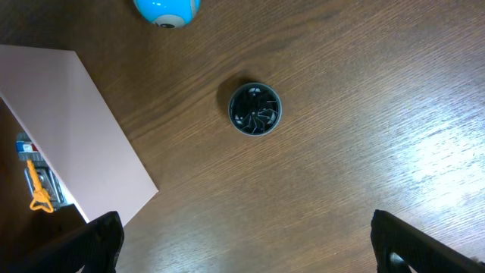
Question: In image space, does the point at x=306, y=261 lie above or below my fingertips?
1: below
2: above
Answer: 1

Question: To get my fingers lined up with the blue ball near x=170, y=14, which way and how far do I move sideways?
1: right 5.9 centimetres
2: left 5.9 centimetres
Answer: 2

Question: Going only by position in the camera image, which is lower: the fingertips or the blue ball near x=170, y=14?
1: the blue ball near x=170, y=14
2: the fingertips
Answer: 2

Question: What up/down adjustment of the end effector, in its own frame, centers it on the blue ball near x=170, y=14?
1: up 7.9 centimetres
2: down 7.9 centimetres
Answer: 1

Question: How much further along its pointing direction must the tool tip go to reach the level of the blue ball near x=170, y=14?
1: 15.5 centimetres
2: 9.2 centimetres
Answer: 1

